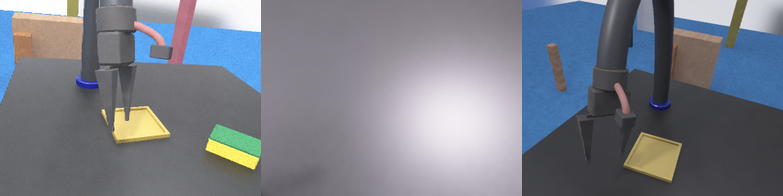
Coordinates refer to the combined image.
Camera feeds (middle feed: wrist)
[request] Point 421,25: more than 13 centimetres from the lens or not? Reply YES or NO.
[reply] YES
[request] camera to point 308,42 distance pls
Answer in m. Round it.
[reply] 0.22 metres
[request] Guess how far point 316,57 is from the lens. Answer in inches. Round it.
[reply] 9 inches
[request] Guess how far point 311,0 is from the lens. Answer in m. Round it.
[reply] 0.22 metres
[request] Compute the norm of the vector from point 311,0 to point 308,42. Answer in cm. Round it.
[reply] 3 centimetres
